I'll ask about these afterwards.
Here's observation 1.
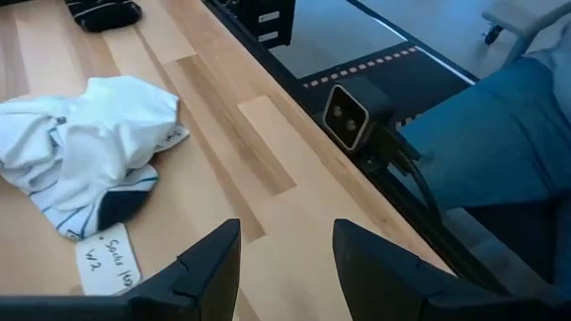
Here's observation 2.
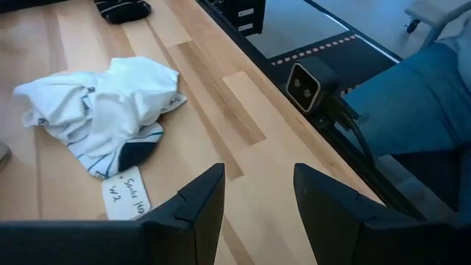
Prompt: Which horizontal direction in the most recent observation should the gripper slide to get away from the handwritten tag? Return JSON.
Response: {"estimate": "right"}

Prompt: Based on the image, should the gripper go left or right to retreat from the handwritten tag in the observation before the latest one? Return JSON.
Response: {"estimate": "right"}

